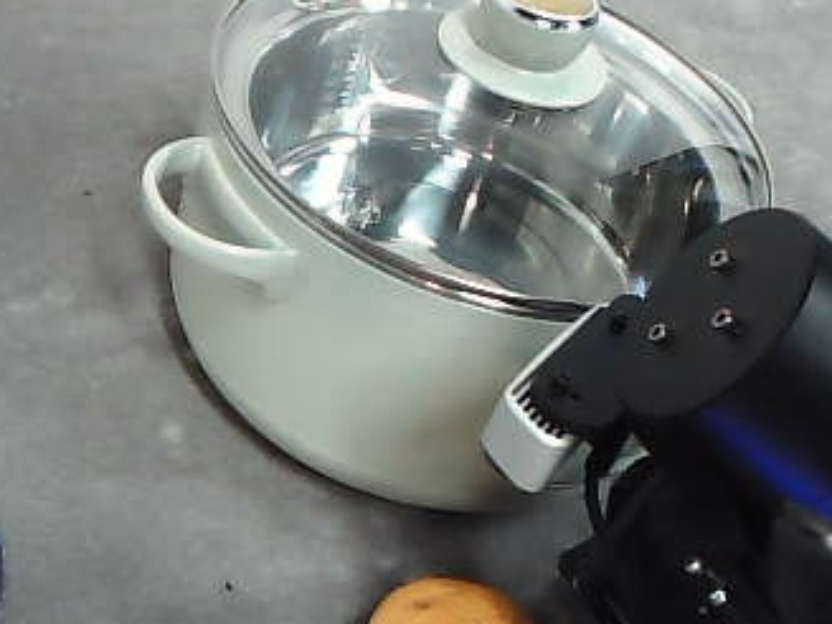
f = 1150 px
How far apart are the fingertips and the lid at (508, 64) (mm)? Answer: Something like 332 mm.
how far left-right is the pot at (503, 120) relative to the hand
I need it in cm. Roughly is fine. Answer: Probably 4 cm to the right.
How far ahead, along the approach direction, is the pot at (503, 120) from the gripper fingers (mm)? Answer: 323 mm more.
